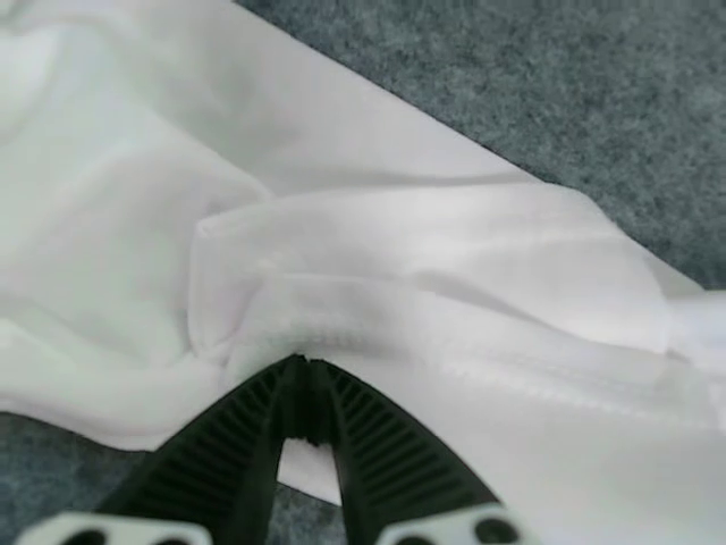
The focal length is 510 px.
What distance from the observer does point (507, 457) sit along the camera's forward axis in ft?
0.45

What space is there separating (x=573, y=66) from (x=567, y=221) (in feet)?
0.17

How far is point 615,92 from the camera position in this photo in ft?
0.51

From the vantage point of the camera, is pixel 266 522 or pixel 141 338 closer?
pixel 266 522

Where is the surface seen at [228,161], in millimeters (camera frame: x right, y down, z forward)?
(-34, -28, 139)

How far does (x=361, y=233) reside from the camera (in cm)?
13.9

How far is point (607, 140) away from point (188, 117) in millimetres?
120

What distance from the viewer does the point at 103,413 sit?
0.13 metres

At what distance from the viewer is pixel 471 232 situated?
0.14 m

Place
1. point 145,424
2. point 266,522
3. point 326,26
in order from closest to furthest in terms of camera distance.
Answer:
point 266,522 < point 145,424 < point 326,26

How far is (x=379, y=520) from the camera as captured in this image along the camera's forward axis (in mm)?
85

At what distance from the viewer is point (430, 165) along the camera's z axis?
0.14 metres

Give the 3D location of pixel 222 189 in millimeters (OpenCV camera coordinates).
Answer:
(-36, -21, 138)

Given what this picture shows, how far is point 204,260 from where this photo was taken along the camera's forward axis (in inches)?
5.38

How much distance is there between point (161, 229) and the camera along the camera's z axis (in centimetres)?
13.7

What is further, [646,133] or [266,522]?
[646,133]

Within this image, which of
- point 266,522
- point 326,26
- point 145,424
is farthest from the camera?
point 326,26

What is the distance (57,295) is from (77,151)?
0.04 meters

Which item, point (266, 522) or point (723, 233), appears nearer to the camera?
point (266, 522)

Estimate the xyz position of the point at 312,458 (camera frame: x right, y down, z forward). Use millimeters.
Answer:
(-11, 47, 128)

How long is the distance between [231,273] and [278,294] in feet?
0.04

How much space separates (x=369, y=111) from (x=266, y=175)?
35 mm

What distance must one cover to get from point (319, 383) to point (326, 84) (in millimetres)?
82
